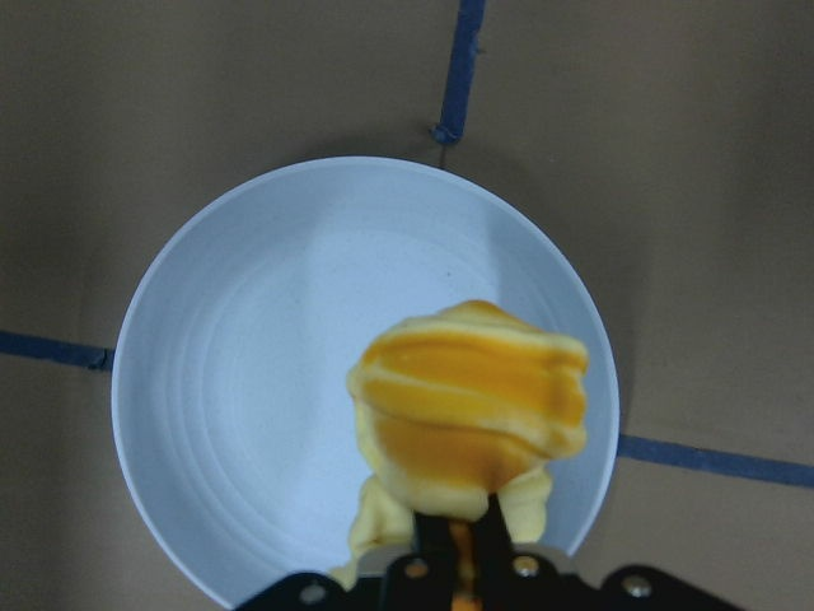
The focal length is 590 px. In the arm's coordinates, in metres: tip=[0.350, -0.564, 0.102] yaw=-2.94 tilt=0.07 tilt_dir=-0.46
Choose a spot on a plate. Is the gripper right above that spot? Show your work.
Plate: at (261, 302)
Where the gripper would land: (449, 421)
Offset right in the image ~ -0.079 m
Offset up in the image ~ 0.054 m
Image right, in the arm's axes = (cos(yaw), sin(yaw)) = (cos(-2.94), sin(-2.94)) = (-0.980, -0.200)
Image up, in the arm's axes = (-sin(yaw), cos(yaw)) = (0.200, -0.980)
Move = offset right * image right + offset up * image up = -0.079 * (-0.980, -0.200) + 0.054 * (0.200, -0.980) = (0.088, -0.037) m
New position = tip + move = (0.350, -0.564) + (0.088, -0.037) = (0.438, -0.601) m
Distance to move = sqrt(0.088**2 + (-0.037)**2) = 0.095 m
Lined up (within 0.02 m)? 0.095 >= 0.02, so no
